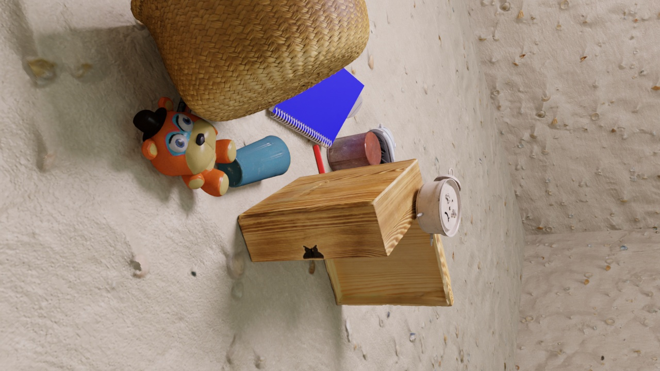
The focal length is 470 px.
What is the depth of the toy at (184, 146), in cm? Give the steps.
Edge pixels: (133, 120), (228, 178)
Actual size ≈ 16.7 cm
Apparent size = sqrt((228 - 133)^2 + (178 - 120)^2) = 111 px
Depth = focal length * actual size / apparent size = 470 * 16.7 / 111 = 70.7 cm
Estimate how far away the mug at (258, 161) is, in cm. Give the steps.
Edge pixels: (227, 176), (288, 149)
Actual size ≈ 11.9 cm
Apparent size = sqrt((288 - 227)^2 + (176 - 149)^2) = 67 px
Depth = focal length * actual size / apparent size = 470 * 11.9 / 67 = 83.5 cm
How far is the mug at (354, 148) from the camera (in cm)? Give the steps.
Edge pixels: (327, 155), (380, 147)
Actual size ≈ 13.3 cm
Apparent size = sqrt((380 - 327)^2 + (155 - 147)^2) = 54 px
Depth = focal length * actual size / apparent size = 470 * 13.3 / 54 = 115.8 cm
